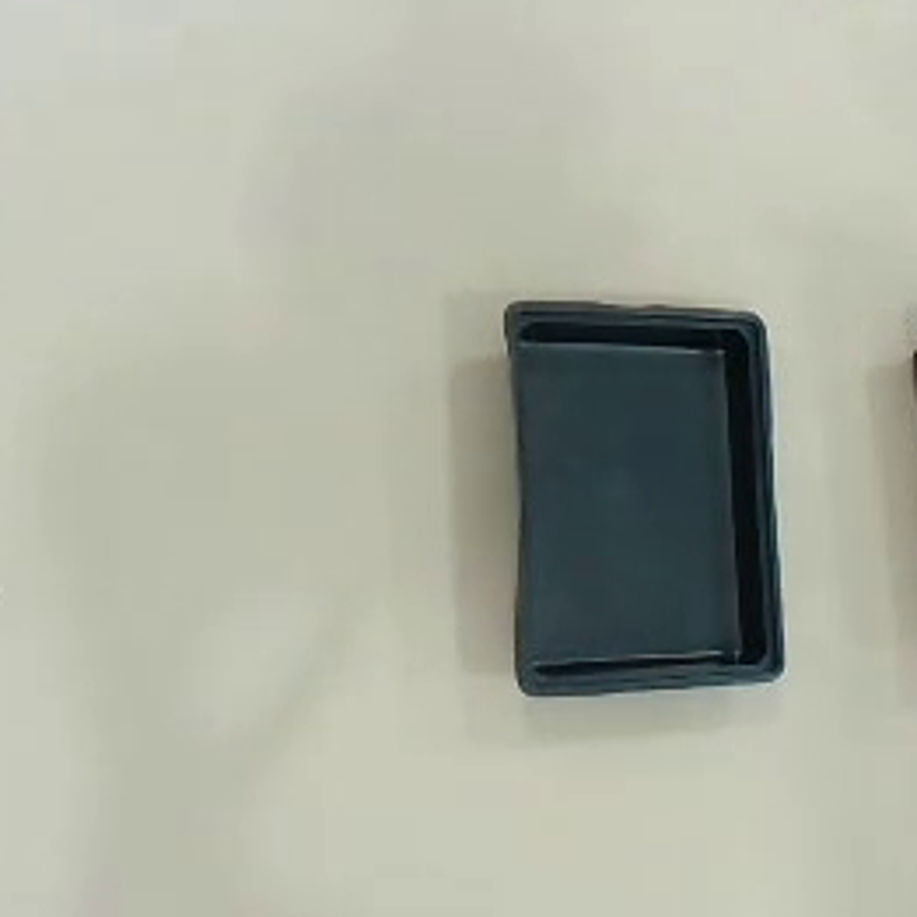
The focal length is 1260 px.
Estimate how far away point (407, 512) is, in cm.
60.5
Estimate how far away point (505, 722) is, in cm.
61.7
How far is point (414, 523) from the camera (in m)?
0.606
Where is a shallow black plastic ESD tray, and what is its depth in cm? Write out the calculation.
Position in the image: (642, 407)
Edge pixels: (638, 309), (650, 687)
Span in the image = √((650 - 638)² + (687 - 309)²) = 378 px
Real span ≈ 18.9 cm
Depth = focal length × real span / span in the image = 1260 × 18.9 / 378 = 63.0 cm
